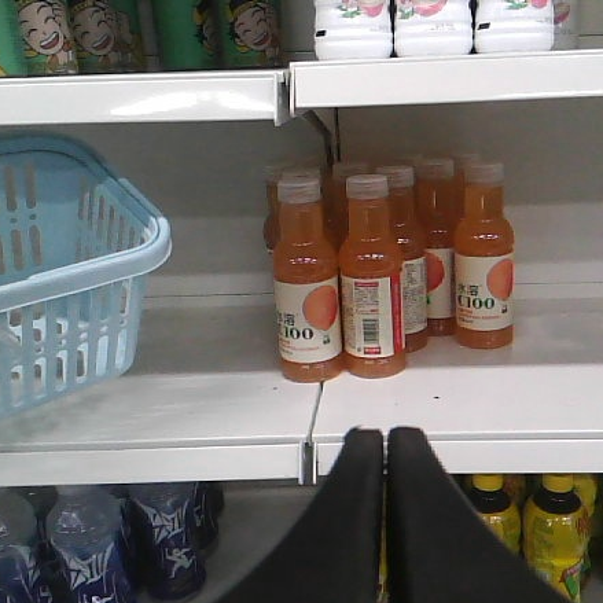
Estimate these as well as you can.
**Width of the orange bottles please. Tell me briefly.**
The width of the orange bottles is 5.9 cm.

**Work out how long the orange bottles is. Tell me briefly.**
The length of the orange bottles is about 19.7 cm.

